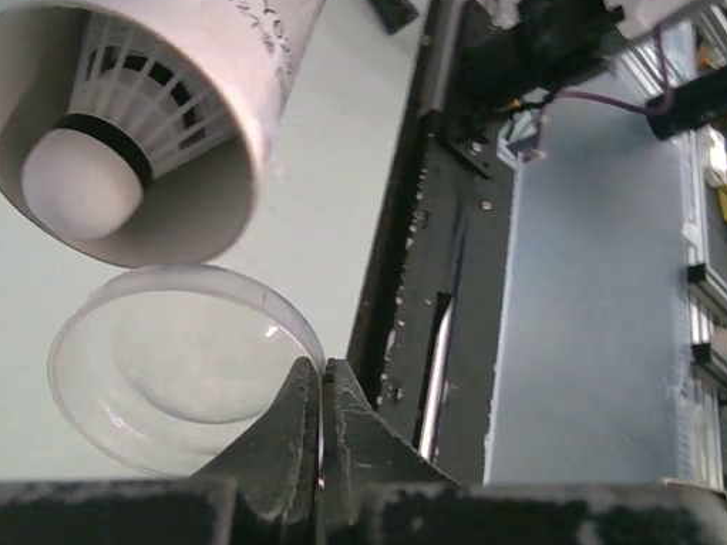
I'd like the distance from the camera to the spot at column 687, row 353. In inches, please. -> 31.8 in
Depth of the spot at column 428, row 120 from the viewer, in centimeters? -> 55.7 cm
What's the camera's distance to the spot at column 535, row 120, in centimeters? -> 68.0 cm
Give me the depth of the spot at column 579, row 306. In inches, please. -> 25.7 in
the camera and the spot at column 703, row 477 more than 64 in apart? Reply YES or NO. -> NO
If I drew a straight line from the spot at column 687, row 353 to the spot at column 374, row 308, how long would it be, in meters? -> 0.542 m
